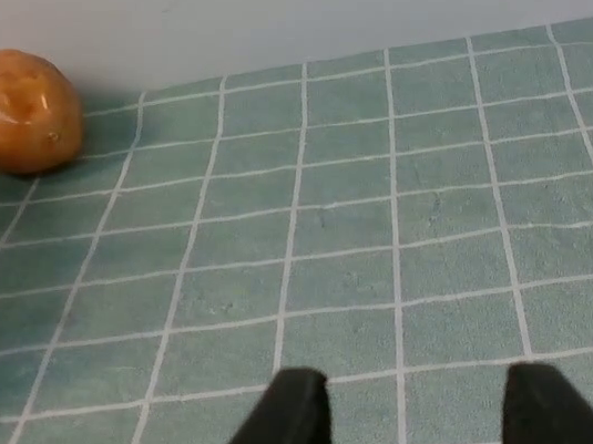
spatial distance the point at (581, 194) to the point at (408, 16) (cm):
17.4
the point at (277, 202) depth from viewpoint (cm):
44.9
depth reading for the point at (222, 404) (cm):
34.8
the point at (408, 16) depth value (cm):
53.7
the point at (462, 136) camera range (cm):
46.3
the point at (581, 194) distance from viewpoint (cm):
40.7
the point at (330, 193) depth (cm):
44.7
